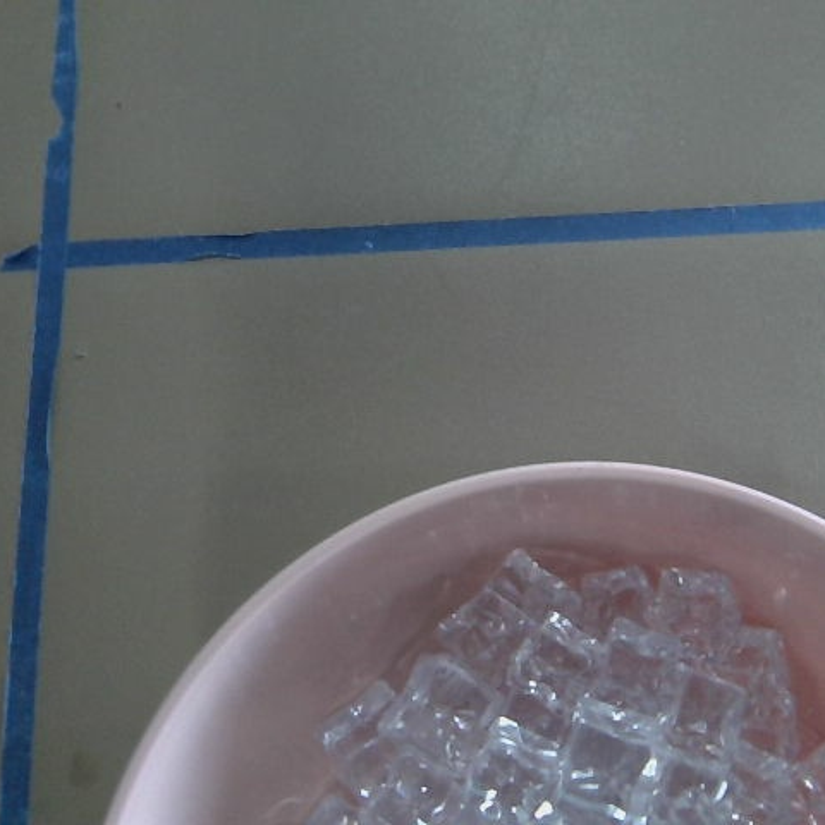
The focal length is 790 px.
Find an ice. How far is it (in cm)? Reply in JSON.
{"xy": [616, 593], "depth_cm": 21.9}
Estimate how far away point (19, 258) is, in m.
0.287
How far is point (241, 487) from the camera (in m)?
0.270
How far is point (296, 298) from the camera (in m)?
0.281
